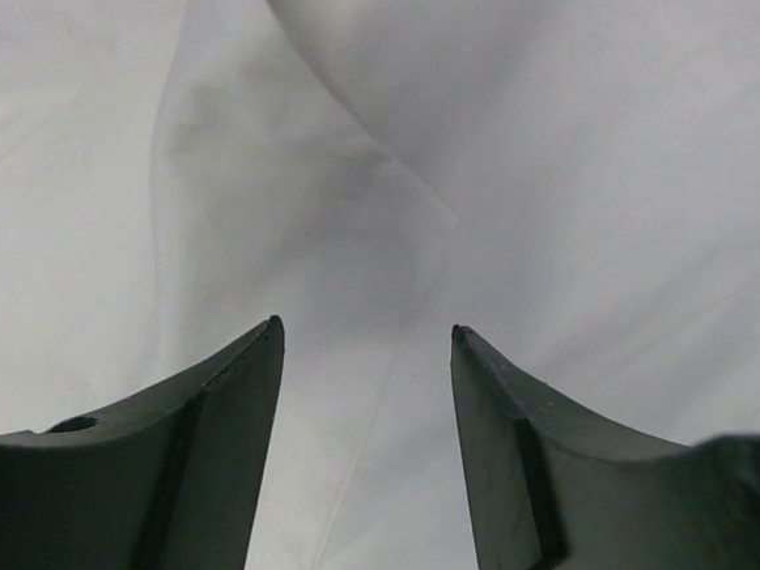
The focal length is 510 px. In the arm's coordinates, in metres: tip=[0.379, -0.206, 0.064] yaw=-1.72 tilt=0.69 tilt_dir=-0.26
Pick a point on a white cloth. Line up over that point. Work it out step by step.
White cloth: pixel (543, 153)
Where the gripper would land: (360, 294)
Gap right in the image ≈ 0.069 m
Gap up in the image ≈ 0.055 m
Image right, in the arm's axes = (cos(yaw), sin(yaw)) = (cos(-1.72), sin(-1.72)) = (-0.149, -0.989)
Image up, in the arm's axes = (-sin(yaw), cos(yaw)) = (0.989, -0.149)
Move = gap right * image right + gap up * image up = 0.069 * (-0.149, -0.989) + 0.055 * (0.989, -0.149) = (0.044, -0.076) m
Target = tip + move = (0.379, -0.206) + (0.044, -0.076) = (0.423, -0.282) m
Distance to move = sqrt(0.044^2 + (-0.076)^2) = 0.088 m
Lined up before the move (within 0.02 m)? 0.088 >= 0.02, so no
